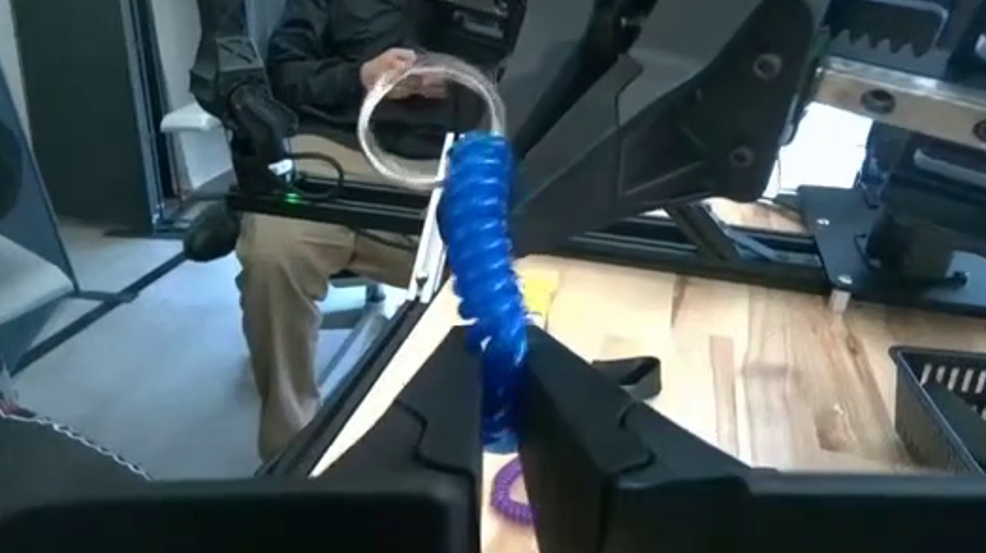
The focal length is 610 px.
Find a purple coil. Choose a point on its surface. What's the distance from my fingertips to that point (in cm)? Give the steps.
Where the fingertips would meet: pixel (505, 345), depth ~ 10.9 cm
Purple coil: pixel (512, 508), depth ~ 31.4 cm
Ahead = object depth - fingertip depth = 31.4 - 10.9 = 20.5 cm
Right of the fingertips ~ 2.4 cm
Down from the fingertips ~ 12.0 cm
Distance = sqrt(ahead**2 + right**2 + down**2) = sqrt(20.5**2 + 2.4**2 + 12.0**2) = 23.9 cm
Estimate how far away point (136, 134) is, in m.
2.297
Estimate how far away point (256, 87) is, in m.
0.609
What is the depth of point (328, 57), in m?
1.359
